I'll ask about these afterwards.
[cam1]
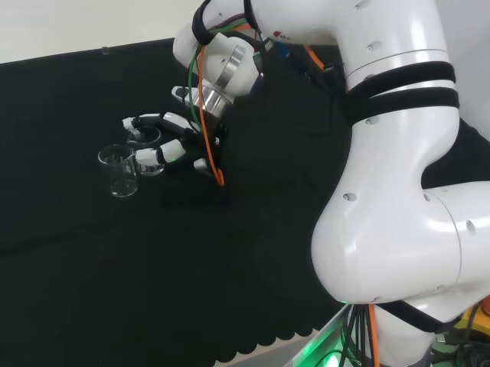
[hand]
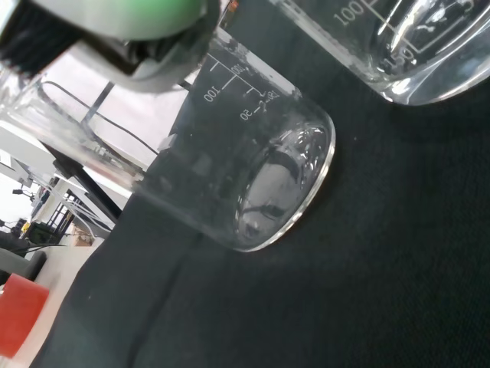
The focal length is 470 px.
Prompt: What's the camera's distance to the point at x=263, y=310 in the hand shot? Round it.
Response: Close to 15 centimetres.

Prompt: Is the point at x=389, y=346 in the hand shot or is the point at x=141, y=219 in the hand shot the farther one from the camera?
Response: the point at x=141, y=219 in the hand shot

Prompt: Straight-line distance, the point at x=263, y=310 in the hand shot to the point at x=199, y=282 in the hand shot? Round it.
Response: They're about 6 centimetres apart.

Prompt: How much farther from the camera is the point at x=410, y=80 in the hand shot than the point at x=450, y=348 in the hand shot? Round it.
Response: Roughly 4 centimetres.

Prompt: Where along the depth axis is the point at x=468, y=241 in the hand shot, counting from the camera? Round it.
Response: I'd say 10 centimetres.

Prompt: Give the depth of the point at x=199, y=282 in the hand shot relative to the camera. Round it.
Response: I'd estimate 20 centimetres.

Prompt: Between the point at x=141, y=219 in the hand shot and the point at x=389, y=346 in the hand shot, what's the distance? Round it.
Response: My estimate is 28 centimetres.

